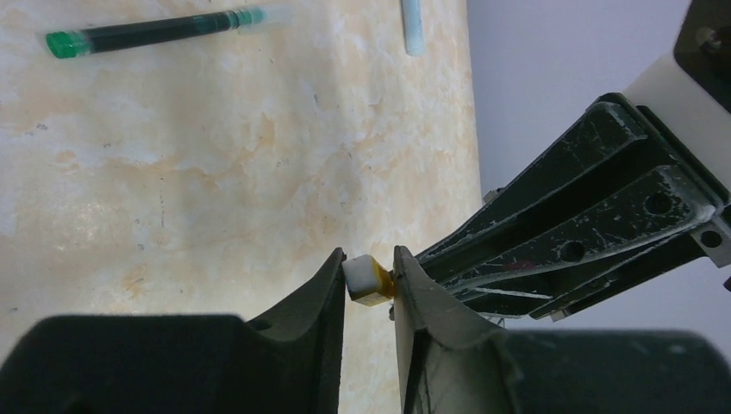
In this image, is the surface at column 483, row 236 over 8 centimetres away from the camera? yes
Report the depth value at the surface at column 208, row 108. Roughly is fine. 20 centimetres from the camera.
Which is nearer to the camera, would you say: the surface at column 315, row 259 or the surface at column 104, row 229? The closer one is the surface at column 104, row 229.
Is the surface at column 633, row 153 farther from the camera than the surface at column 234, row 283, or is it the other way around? The more distant is the surface at column 234, row 283.
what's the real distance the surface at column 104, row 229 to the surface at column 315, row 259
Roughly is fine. It comes to 14 centimetres.
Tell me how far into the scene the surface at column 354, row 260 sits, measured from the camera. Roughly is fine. It's 13 centimetres away.
